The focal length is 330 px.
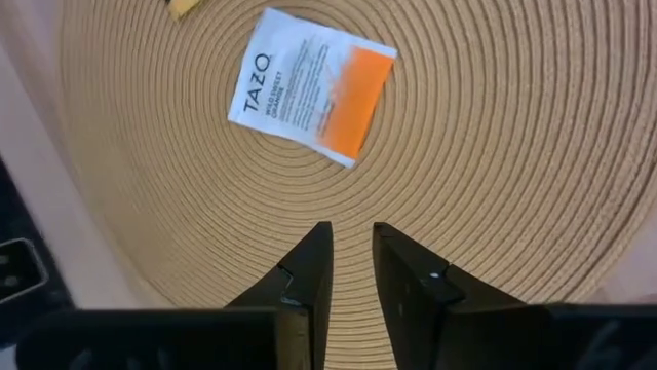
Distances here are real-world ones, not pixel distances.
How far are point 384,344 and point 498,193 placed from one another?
11.3 cm

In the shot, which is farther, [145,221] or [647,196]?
[145,221]

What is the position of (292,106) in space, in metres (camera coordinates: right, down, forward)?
(-0.019, -0.044, 0.189)

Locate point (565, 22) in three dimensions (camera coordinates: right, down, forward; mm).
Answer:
(106, -72, 147)

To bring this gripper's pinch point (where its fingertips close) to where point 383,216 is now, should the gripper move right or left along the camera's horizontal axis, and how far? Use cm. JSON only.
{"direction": "right", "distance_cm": 2.2}

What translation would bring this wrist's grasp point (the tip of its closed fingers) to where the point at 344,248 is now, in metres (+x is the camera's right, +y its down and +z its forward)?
(0.001, 0.020, 0.091)

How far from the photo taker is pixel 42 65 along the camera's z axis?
0.247 m

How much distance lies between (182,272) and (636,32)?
289 millimetres

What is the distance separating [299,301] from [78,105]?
268mm

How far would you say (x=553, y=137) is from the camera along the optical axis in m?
0.157

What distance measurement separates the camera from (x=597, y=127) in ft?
0.496

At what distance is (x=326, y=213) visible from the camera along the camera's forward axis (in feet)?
0.655

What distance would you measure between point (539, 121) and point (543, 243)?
6.1 centimetres

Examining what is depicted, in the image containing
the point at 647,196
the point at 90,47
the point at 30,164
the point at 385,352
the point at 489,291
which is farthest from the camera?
the point at 30,164

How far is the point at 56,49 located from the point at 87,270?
0.174 meters

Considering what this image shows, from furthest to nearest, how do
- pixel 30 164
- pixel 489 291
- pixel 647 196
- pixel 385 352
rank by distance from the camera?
pixel 30 164, pixel 385 352, pixel 647 196, pixel 489 291

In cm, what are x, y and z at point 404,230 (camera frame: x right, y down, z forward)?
(4.4, 2.6, 18.7)

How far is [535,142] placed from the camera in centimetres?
15.9

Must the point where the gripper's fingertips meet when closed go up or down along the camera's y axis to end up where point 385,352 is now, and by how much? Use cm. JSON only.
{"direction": "down", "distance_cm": 8.5}

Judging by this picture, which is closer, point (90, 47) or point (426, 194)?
point (426, 194)

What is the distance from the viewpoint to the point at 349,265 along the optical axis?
0.202 metres

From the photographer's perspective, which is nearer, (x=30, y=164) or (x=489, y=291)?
(x=489, y=291)

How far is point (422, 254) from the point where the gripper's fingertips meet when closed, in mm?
31

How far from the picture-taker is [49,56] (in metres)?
0.243

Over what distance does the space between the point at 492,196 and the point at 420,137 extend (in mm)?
47

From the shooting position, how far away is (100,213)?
0.260 metres

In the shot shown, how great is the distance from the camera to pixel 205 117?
0.214 m
